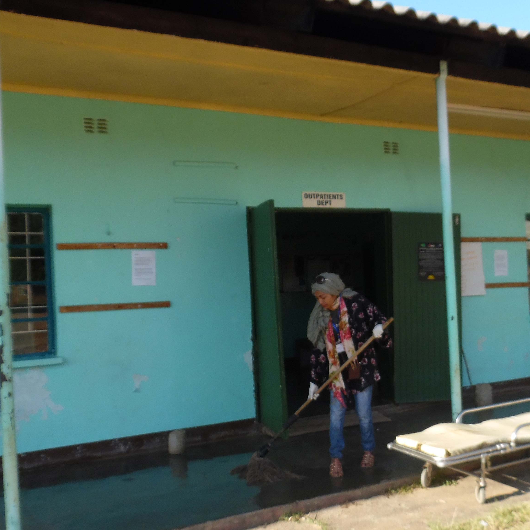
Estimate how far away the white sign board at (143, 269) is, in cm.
584.8
